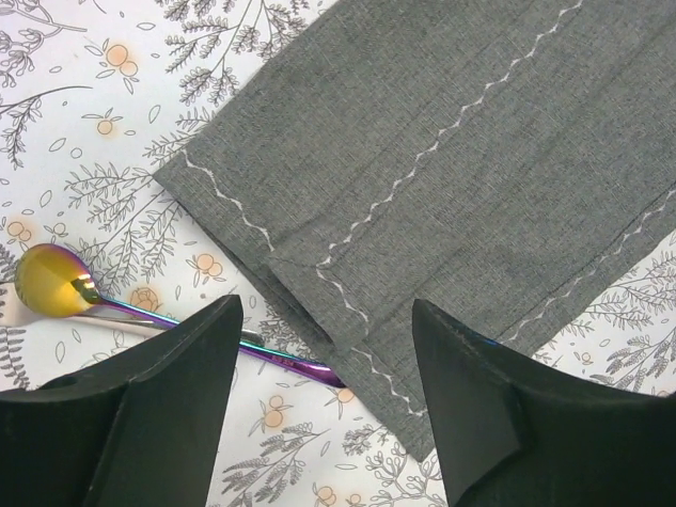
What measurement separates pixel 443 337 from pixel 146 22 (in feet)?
0.815

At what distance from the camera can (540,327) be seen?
0.916 ft

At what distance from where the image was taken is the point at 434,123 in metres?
0.265

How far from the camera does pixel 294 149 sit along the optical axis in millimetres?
249

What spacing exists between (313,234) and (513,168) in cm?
13.7

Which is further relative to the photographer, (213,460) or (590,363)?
(590,363)

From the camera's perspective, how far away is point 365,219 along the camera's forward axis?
25.6cm

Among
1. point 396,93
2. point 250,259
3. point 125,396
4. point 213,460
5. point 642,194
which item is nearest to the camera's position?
point 125,396

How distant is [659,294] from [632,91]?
0.455 ft

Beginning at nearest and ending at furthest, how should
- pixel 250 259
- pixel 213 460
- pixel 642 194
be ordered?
pixel 213 460 → pixel 250 259 → pixel 642 194

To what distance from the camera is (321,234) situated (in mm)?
246

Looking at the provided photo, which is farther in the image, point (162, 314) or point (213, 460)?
point (162, 314)

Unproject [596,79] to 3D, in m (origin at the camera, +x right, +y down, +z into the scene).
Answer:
(0.169, -0.114, 0.276)

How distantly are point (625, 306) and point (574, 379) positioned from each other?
0.255 m

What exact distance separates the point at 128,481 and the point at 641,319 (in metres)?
0.329

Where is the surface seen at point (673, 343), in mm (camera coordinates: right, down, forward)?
(233, 62, 292)

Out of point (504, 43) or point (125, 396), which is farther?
point (504, 43)

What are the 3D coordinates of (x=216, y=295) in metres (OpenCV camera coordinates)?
(-0.074, 0.025, 0.253)

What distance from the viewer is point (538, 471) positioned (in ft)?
0.204

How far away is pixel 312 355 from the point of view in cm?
26.3

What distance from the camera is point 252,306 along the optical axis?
25.6 cm

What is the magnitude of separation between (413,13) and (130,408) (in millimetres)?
271

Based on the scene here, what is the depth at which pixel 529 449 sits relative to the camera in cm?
6.3
